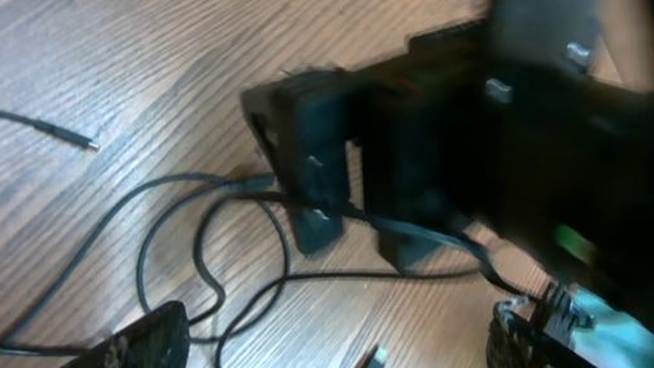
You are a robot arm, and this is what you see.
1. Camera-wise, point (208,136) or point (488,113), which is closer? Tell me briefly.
Should be point (488,113).
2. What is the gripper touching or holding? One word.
Cable
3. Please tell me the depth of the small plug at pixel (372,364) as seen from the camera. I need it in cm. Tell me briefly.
40.8 centimetres.
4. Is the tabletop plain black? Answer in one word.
No
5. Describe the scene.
A wooden-looking surface with visible grain has thin black cables looping across it, and a cable end with a metal tip lies on the left. A large, blurry black object fills much of the right side. Dark gripper tips show along the bottom edge, and there is a pale teal area at the lower right.
